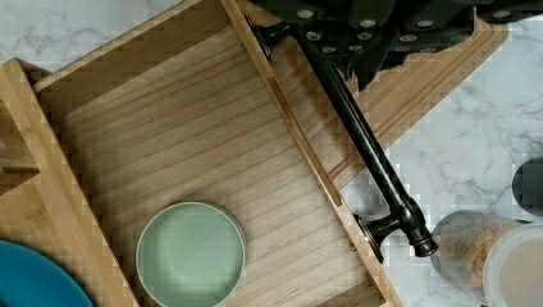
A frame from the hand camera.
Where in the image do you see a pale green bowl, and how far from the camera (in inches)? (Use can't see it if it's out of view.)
(191,253), 17.8 inches

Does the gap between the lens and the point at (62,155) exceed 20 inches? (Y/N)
N

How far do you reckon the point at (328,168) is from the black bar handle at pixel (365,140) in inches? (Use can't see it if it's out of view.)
around 3.3 inches

